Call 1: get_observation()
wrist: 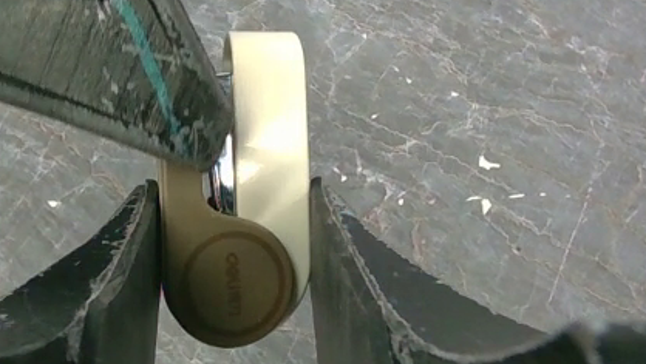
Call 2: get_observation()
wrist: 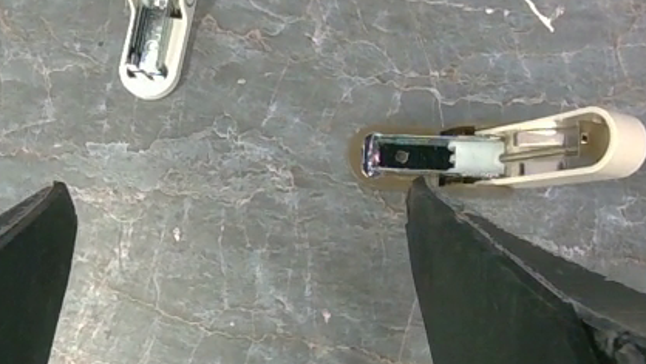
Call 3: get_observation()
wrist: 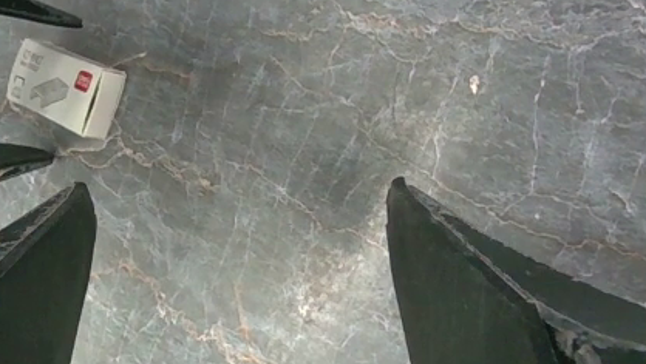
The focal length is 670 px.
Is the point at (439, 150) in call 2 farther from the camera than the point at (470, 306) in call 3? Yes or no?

yes

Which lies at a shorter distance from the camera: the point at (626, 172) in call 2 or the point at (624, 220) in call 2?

the point at (626, 172) in call 2

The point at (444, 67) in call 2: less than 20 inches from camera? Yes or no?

yes

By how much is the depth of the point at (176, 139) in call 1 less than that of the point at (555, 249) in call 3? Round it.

3 inches

